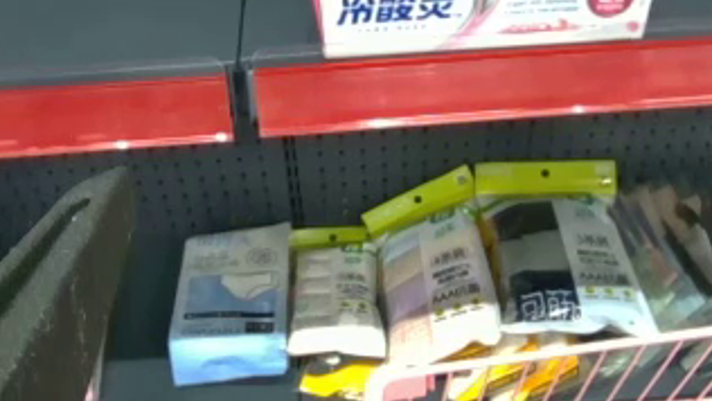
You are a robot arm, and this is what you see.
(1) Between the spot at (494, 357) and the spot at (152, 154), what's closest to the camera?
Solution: the spot at (494, 357)
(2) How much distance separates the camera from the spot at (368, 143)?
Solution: It's 85.0 centimetres away.
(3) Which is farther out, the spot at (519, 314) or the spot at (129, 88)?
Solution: My answer is the spot at (519, 314).
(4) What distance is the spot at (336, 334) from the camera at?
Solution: 75.8 centimetres or so.
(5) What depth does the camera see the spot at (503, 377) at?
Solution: Depth: 72.0 centimetres.
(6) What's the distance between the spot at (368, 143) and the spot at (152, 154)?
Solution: I get 24.7 centimetres.
